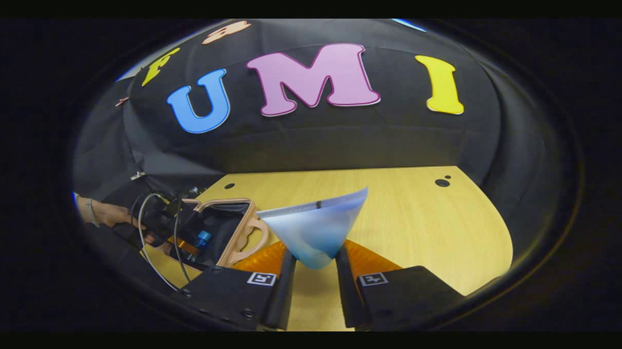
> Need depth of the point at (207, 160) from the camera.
Estimated at 62.4 cm.
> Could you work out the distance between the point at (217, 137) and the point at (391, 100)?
Estimated: 69.4 cm.
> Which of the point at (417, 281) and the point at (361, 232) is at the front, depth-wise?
The point at (417, 281) is nearer.
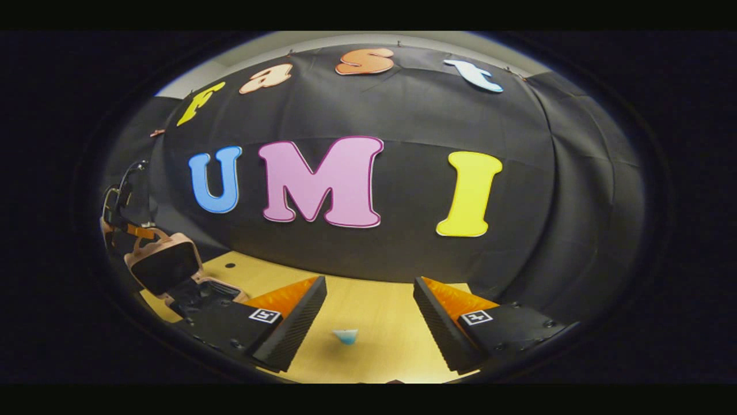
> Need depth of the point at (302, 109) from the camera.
Estimated at 37.6 cm.
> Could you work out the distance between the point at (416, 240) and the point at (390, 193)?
Estimated: 17.3 cm.
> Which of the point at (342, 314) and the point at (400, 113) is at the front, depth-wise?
The point at (400, 113) is nearer.
